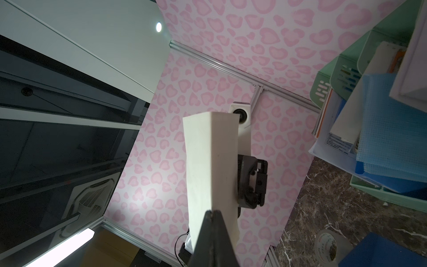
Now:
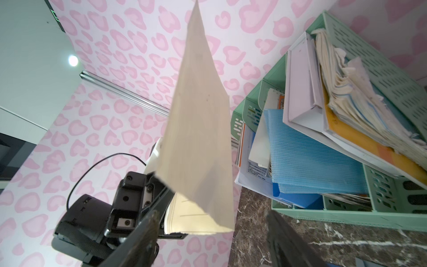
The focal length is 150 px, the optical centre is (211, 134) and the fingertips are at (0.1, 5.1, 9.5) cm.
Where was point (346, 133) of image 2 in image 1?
out of view
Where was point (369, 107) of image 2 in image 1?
out of view
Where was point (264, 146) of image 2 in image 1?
[354, 119]
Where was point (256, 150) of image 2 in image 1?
[342, 122]
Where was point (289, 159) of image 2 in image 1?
[388, 139]
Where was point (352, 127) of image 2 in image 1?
out of view
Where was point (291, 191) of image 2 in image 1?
[381, 173]
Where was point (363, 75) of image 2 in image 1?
out of view
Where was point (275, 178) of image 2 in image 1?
[361, 156]
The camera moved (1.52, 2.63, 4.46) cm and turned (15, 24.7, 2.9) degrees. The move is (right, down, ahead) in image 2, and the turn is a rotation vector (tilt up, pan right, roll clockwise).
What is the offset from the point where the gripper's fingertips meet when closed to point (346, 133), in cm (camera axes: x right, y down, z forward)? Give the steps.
Same point in image 1: out of view, so can't triangulate
Depth by eye ~ 18.8 cm
Right of the camera = (x - centre x) * depth / focal length = (346 - 211) * 18.8 / 150 = 16.9 cm
Down from the camera = (y - centre y) * depth / focal length = (133 - 134) * 18.8 / 150 = -0.1 cm
From the fingertips = (right, down, depth) - fingertips = (16.9, -0.1, 18.8) - (0.1, 5.1, 9.5) = (16.8, -5.2, 9.3) cm
Between the fingers? no
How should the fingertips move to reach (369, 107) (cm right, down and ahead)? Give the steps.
Same point in image 1: out of view, so can't triangulate
Depth by eye ~ 18.0 cm
Right of the camera ~ 19.1 cm
Down from the camera ~ -3.0 cm
From the fingertips = (right, down, depth) - fingertips = (19.1, -3.0, 18.0) - (0.1, 5.1, 9.5) = (19.0, -8.1, 8.5) cm
Between the fingers? no
